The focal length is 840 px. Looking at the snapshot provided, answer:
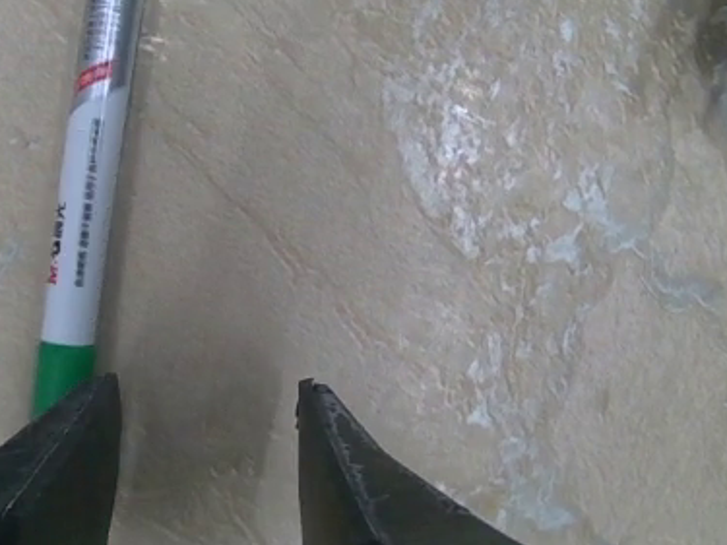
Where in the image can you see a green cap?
(66, 371)

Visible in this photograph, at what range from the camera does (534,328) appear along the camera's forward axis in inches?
7.08

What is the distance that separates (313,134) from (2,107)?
6.0cm

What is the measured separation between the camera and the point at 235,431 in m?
0.17

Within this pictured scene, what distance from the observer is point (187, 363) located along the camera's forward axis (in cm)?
16.2

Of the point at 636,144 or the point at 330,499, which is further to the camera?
the point at 636,144

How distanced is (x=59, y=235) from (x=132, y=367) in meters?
0.03

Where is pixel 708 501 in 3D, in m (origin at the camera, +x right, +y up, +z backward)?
(0.074, -0.050, -0.192)

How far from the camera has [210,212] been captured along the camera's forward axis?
16.2cm

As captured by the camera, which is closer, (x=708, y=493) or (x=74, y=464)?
(x=74, y=464)

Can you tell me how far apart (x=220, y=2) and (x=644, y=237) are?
0.10m

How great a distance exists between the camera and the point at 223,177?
162 mm

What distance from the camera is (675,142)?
0.19m

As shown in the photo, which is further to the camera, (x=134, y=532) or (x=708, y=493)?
(x=708, y=493)

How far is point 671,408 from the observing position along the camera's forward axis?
0.619 feet

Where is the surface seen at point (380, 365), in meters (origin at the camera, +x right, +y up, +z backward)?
(0.003, -0.019, -0.172)

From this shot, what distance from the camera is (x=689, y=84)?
0.19 meters

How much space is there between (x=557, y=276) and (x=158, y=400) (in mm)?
86
